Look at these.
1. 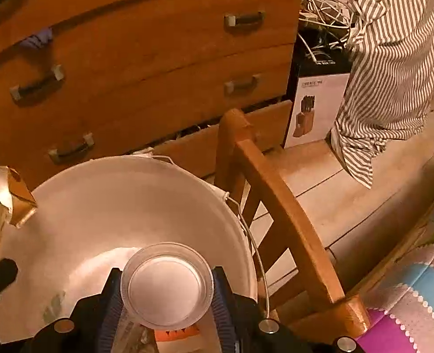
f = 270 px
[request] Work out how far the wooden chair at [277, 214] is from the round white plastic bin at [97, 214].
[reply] 7.7 inches.
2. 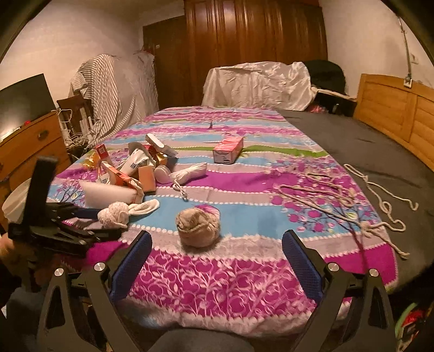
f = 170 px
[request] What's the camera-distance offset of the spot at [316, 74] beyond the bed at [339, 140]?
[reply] 26.7 inches.
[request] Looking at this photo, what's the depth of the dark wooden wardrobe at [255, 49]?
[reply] 62.5 inches.
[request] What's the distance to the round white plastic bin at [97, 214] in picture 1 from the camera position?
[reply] 11.1 inches.
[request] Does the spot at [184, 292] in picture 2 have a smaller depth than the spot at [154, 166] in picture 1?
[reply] Yep.
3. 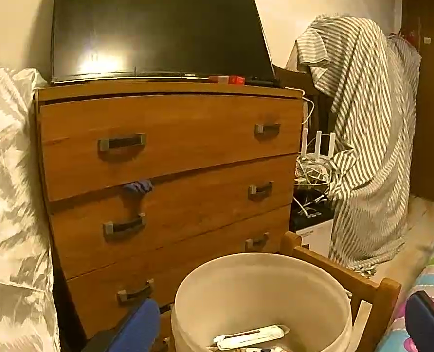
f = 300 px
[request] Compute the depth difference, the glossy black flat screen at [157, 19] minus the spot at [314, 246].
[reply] -11.3 inches.
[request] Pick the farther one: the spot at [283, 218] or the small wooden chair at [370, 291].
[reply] The spot at [283, 218].
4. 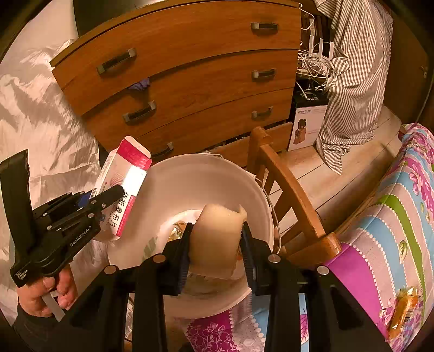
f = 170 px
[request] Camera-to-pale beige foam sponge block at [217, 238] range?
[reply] 3.9 inches.
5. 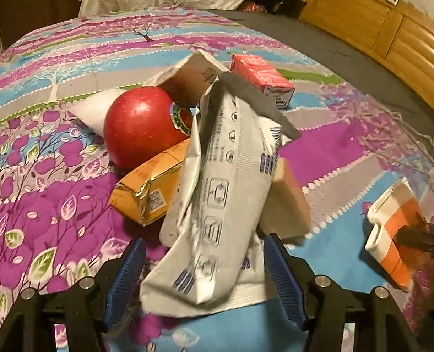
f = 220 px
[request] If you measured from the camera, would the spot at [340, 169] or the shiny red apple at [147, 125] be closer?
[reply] The shiny red apple at [147, 125].
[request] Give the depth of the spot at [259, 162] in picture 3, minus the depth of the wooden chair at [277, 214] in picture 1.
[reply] 24.5 inches.
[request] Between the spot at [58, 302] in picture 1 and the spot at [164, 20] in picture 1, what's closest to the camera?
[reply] The spot at [58, 302] in picture 1.
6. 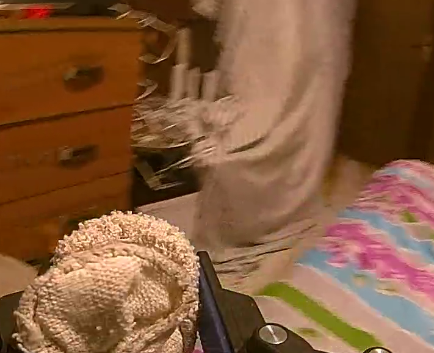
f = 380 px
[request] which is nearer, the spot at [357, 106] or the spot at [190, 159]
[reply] The spot at [190, 159].
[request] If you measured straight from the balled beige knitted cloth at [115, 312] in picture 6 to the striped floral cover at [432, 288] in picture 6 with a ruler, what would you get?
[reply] 27.9 inches.
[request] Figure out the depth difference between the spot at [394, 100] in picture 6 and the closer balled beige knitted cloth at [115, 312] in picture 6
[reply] 93.3 inches.
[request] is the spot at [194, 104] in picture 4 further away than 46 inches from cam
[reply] Nope.
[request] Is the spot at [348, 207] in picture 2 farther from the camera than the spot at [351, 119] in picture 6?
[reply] Nope.
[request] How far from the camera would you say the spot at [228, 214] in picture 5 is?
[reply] 4.3 inches.
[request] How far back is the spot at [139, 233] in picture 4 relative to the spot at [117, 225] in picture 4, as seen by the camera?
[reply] 4.0 inches.
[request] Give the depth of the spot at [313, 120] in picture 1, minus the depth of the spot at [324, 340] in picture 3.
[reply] 19.8 inches.
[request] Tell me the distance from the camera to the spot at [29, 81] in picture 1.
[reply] 14.3 inches.
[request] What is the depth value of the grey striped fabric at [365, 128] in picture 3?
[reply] 51.7 inches.
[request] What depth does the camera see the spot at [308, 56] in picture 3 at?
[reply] 57.4 inches.
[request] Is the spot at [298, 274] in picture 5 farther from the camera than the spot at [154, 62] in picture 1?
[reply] Nope.
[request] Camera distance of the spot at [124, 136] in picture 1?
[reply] 23.0 inches.
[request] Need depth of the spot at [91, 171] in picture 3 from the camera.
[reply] 21.9 inches.
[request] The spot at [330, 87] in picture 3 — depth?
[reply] 57.7 inches.
